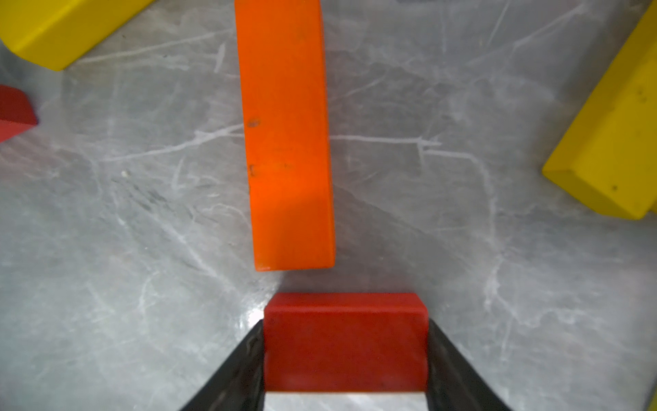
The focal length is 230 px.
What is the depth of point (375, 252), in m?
0.096
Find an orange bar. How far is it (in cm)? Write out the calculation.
Location: (287, 135)
Opposite edges: (244, 136), (328, 131)
Apparent size = sqrt((328 - 244)^2 + (136 - 131)^2) = 84 px
True size: about 2.9 cm
Depth = focal length * true size / apparent size = 230 * 2.9 / 84 = 7.9 cm
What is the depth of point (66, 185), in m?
0.098
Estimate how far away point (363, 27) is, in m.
0.091
